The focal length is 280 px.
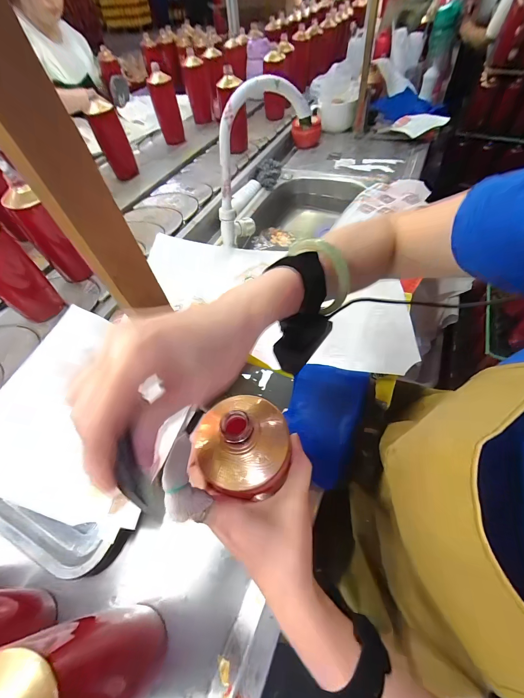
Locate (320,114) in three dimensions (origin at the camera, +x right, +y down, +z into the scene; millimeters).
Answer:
(210, -843, 987)

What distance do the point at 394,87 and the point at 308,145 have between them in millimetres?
698

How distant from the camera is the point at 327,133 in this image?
3.434ft

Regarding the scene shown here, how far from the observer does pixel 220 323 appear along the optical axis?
18.4 centimetres

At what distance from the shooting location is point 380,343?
467 mm

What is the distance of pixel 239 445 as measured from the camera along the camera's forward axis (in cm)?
21.1

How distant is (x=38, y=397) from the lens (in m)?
0.45

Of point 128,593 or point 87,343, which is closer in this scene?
point 128,593

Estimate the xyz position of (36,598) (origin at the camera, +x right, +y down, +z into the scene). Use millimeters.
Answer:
(-253, 280, 309)

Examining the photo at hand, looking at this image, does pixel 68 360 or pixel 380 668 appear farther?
pixel 68 360

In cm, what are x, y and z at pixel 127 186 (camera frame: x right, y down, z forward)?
(-44.1, -53.2, 90.2)

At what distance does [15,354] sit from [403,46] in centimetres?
200.2

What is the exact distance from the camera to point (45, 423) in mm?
446

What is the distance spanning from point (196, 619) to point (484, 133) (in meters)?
2.25

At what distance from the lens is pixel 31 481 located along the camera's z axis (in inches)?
15.85

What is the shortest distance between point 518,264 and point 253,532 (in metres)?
0.29

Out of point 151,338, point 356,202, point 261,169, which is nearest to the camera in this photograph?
point 151,338

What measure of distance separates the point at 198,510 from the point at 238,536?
1.61 inches

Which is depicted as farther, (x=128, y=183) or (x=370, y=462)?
(x=128, y=183)

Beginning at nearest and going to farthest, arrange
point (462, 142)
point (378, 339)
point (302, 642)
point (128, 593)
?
1. point (302, 642)
2. point (128, 593)
3. point (378, 339)
4. point (462, 142)

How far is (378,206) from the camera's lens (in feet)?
2.37

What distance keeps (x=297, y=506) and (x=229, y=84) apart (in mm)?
1110

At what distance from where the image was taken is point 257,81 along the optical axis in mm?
489
